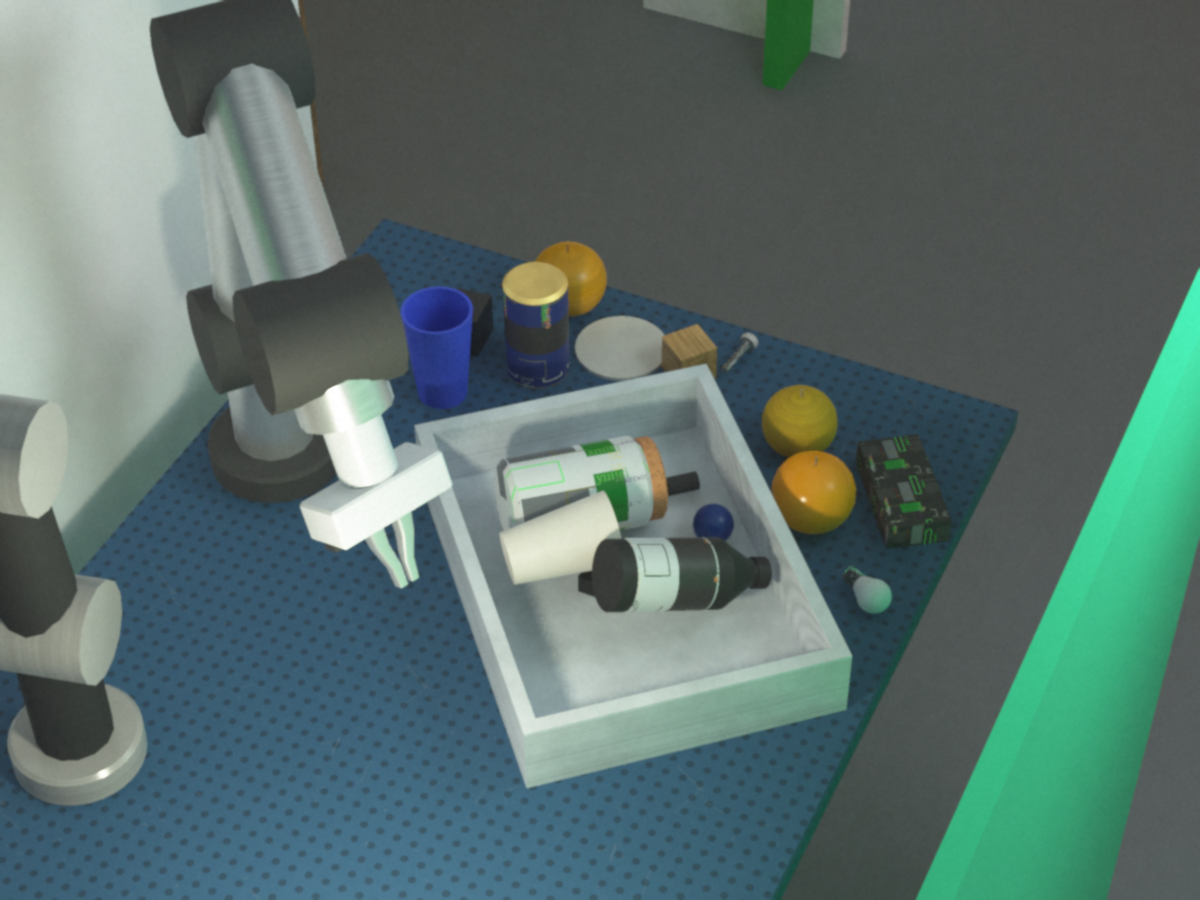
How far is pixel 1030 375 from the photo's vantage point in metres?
3.665

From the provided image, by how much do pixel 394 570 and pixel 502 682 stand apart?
18.5cm

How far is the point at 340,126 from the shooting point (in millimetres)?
4150

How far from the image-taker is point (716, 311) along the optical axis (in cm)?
378.1

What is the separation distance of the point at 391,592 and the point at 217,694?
0.641ft

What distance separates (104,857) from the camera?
1.971 m

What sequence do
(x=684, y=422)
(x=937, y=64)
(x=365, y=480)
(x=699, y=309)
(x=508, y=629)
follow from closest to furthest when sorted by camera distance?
(x=365, y=480) < (x=508, y=629) < (x=684, y=422) < (x=699, y=309) < (x=937, y=64)

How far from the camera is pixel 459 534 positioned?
2.137m

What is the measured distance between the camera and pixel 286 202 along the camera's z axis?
1835 millimetres

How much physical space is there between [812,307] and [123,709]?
1964 millimetres

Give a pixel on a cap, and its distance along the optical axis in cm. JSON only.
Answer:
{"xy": [683, 483], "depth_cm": 226.2}

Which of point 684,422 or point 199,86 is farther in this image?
point 684,422

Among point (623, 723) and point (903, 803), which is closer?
point (623, 723)

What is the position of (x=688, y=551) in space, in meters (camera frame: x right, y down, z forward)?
(0.080, 0.092, 2.082)

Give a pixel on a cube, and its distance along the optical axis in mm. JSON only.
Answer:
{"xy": [688, 350], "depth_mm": 2366}

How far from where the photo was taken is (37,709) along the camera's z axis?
195.9cm

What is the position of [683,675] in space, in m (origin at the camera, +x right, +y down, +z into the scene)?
(0.076, 0.206, 2.107)

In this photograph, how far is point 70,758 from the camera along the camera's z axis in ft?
6.561

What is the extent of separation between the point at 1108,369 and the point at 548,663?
5.927 ft
